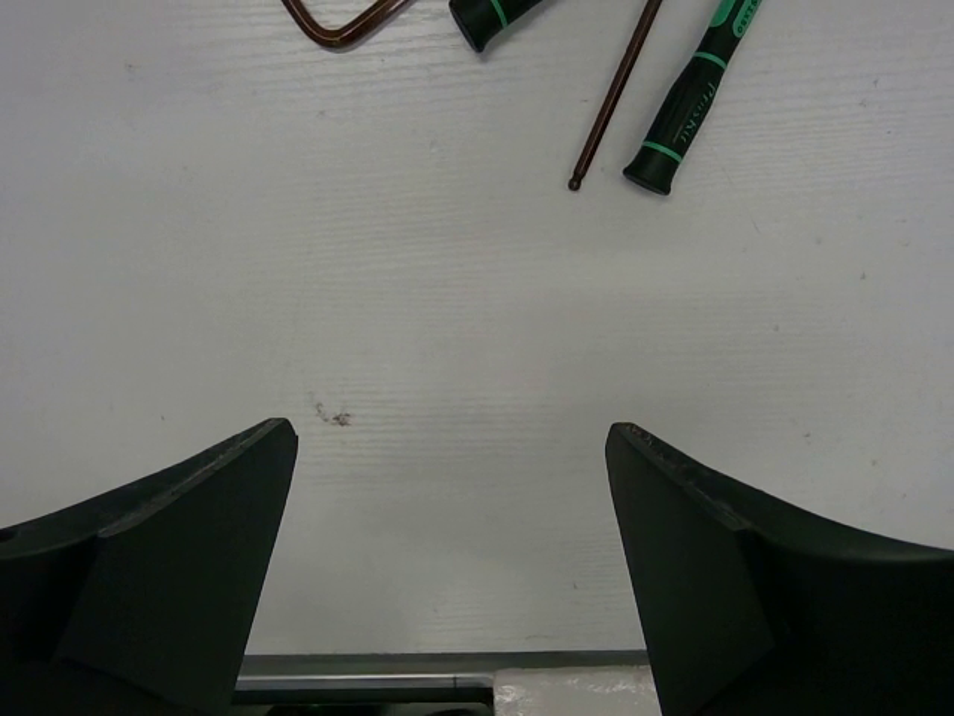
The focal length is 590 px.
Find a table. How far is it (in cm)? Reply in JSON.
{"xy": [446, 270], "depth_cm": 24.3}
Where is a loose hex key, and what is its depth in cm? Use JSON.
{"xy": [613, 97], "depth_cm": 21.9}
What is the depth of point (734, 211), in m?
0.232
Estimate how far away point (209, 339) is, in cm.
25.6
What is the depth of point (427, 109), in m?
0.224
